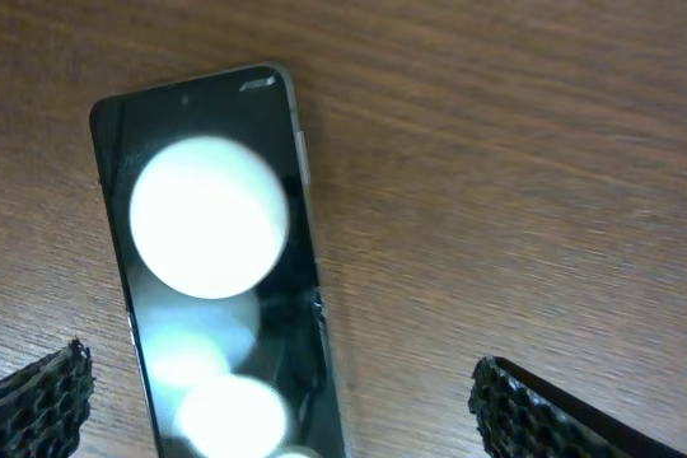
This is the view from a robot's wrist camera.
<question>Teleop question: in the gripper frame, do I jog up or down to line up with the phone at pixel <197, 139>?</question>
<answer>up</answer>
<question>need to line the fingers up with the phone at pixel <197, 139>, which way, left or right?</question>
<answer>left</answer>
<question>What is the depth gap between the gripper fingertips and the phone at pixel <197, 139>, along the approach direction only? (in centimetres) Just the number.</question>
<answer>7.1</answer>
